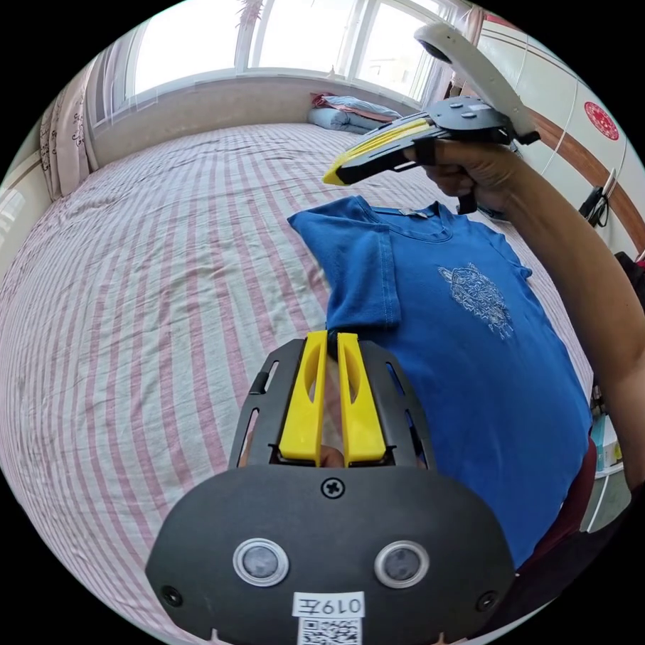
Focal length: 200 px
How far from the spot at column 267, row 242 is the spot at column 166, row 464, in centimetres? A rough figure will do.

44 cm or so.

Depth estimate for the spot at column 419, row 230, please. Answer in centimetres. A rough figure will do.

It's 51 cm away.

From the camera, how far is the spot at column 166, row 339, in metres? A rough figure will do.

Roughly 0.27 m from the viewpoint.

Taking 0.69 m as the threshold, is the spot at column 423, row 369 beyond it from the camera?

no

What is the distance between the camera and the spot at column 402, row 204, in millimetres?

That's 591 mm.

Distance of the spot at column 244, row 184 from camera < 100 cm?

yes

